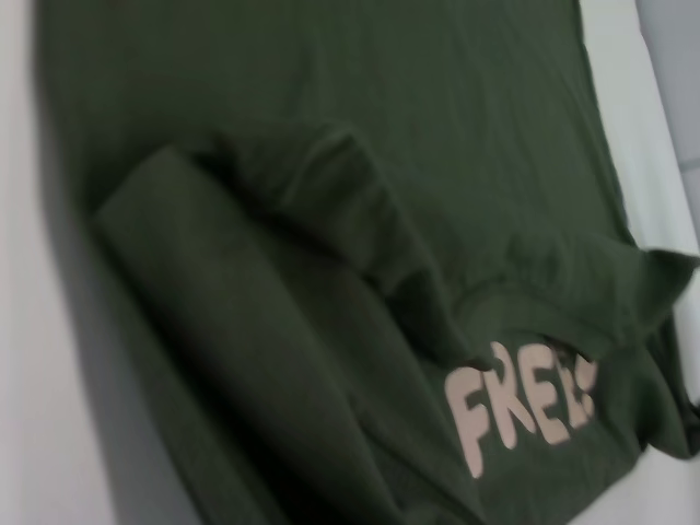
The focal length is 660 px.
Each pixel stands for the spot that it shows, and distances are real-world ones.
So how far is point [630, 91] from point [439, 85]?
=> ~45.1 cm
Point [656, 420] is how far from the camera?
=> ~48.0 cm
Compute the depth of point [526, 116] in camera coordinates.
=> ~45.5 cm
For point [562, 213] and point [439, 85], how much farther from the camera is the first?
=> ~9.7 cm
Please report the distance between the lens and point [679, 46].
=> ~84.9 cm
